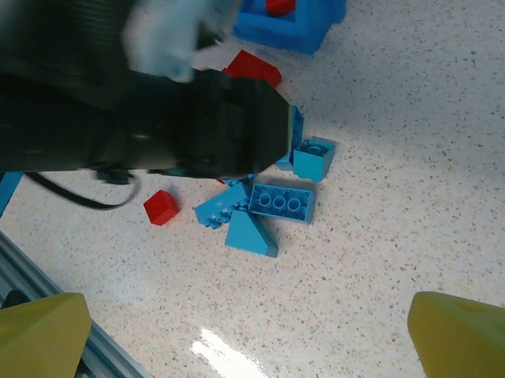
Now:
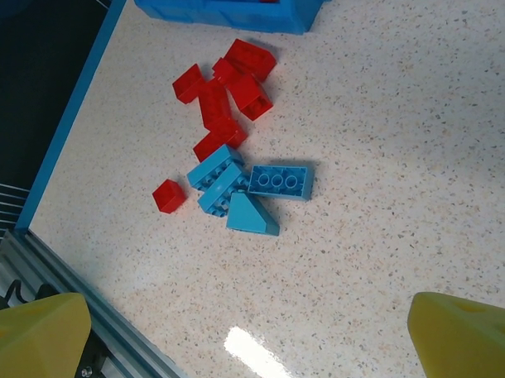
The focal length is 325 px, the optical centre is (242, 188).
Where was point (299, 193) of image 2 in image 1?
[302, 217]
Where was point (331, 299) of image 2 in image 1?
[330, 327]
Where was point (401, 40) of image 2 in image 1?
[410, 72]
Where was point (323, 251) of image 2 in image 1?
[323, 278]
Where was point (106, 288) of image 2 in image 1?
[85, 299]
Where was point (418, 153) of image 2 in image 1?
[423, 187]
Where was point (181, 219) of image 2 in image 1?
[173, 232]
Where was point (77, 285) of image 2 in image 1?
[52, 294]
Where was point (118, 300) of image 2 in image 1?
[99, 313]
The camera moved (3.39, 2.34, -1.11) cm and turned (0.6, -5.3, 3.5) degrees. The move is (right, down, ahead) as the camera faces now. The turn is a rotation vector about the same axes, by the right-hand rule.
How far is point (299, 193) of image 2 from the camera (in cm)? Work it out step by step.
Same point in image 1: (302, 217)
Lens distortion: small
Without the rotation = (302, 217) rotated by (-0.6, 5.3, -3.5) degrees = (336, 216)
Disparity in x = 336 - 299 = 37 px
Pixels from centre = 336 - 242 = 94 px
Depth = (focal length * move right - pixels from centre * move ahead) / disparity = (325 * 3.39 - 94 * (-1.11)) / 37 = (1101.75 - (-104.34)) / 37 = 1206.09 / 37 = 32.6 cm
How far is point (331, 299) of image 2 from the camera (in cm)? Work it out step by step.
Same point in image 1: (330, 327)
Lens distortion: small
Without the rotation = (330, 327) rotated by (-0.6, 5.3, -3.5) degrees = (373, 329)
Disparity in x = 373 - 331 = 42 px
Pixels from centre = 373 - 242 = 131 px
Depth = (focal length * move right - pixels from centre * move ahead) / disparity = (325 * 3.39 - 131 * (-1.11)) / 42 = (1101.75 - (-145.41)) / 42 = 1247.16 / 42 = 29.7 cm
